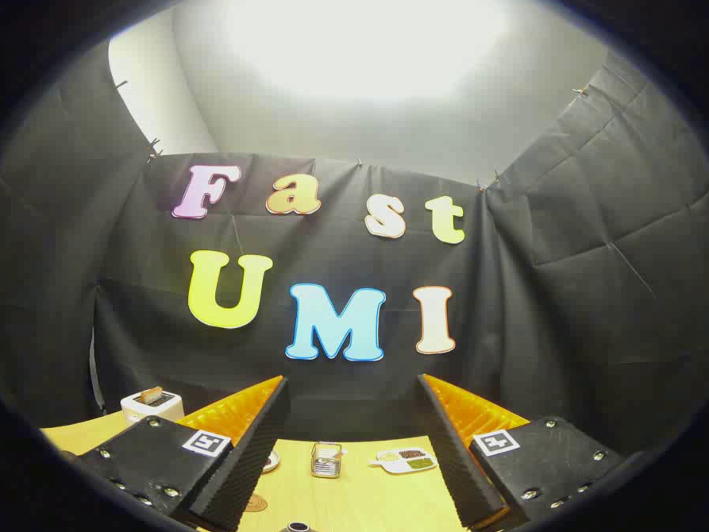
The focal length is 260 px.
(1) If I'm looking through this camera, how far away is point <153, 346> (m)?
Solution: 0.735 m
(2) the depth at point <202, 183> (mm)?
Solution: 1065 mm
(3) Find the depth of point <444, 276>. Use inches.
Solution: 38.5 in
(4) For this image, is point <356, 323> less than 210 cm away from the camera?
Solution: yes
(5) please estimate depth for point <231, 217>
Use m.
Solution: 0.995 m
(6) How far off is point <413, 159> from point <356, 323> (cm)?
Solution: 211.7 cm
